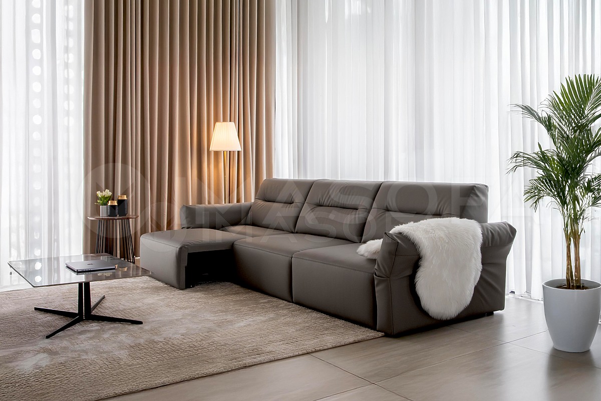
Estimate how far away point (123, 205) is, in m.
6.251
